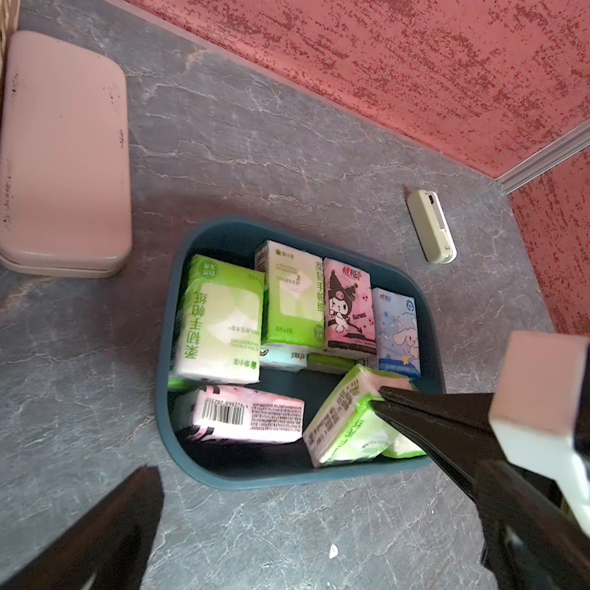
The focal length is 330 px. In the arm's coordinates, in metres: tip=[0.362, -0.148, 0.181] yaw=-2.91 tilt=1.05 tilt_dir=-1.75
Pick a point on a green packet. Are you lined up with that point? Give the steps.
Green packet: at (341, 424)
Spot straight below the gripper: (206, 473)
Error right in the image ≈ 0.075 m
Error up in the image ≈ 0.026 m
Image right, in the arm's axes = (cos(yaw), sin(yaw)) = (cos(-2.91), sin(-2.91)) = (-0.973, -0.230)
Image up, in the arm's axes = (-sin(yaw), cos(yaw)) = (0.230, -0.973)
Move = error right × image right + error up × image up = 0.075 × (-0.973, -0.230) + 0.026 × (0.230, -0.973) = (-0.067, -0.043) m
Target = tip + move = (0.362, -0.148) + (-0.067, -0.043) = (0.295, -0.191) m
Length of the move = √((-0.067)² + (-0.043)²) = 0.080 m
Lined up (within 0.02 m)? 0.080 ≥ 0.02, so no
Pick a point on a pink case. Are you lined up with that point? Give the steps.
Pink case: at (60, 154)
Spot straight below the gripper: (206, 473)
Error right in the image ≈ -0.110 m
Error up in the image ≈ 0.175 m
Image right, in the arm's axes = (cos(yaw), sin(yaw)) = (cos(-2.91), sin(-2.91)) = (-0.973, -0.230)
Image up, in the arm's axes = (-sin(yaw), cos(yaw)) = (0.230, -0.973)
Move = error right × image right + error up × image up = -0.110 × (-0.973, -0.230) + 0.175 × (0.230, -0.973) = (0.147, -0.145) m
Target = tip + move = (0.362, -0.148) + (0.147, -0.145) = (0.509, -0.293) m
Length of the move = √(0.147² + (-0.145)²) = 0.206 m
Lined up (within 0.02 m)? 0.206 ≥ 0.02, so no
